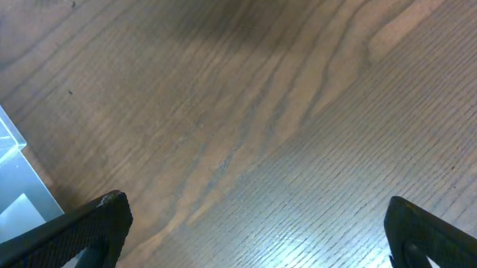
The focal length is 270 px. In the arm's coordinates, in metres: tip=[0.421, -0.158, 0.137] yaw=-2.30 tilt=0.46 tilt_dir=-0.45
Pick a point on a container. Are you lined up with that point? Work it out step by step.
Container: pixel (9, 176)
Going straight down, the gripper lands at: (276, 159)
Gap right in the picture: about -0.278 m
Gap up in the picture: about -0.028 m
Picture right, in the arm's axes = (cos(yaw), sin(yaw)) = (cos(-2.30), sin(-2.30)) = (-0.666, -0.746)
Picture up, in the arm's axes = (-sin(yaw), cos(yaw)) = (0.746, -0.666)
Move = gap right * picture right + gap up * picture up = -0.278 * (-0.666, -0.746) + (-0.028) * (0.746, -0.666) = (0.164, 0.226) m
Goal = tip + move = (0.421, -0.158) + (0.164, 0.226) = (0.585, 0.068) m
Length of the move = sqrt(0.164^2 + 0.226^2) = 0.279 m
Lined up (within 0.02 m)? 0.279 >= 0.02, so no
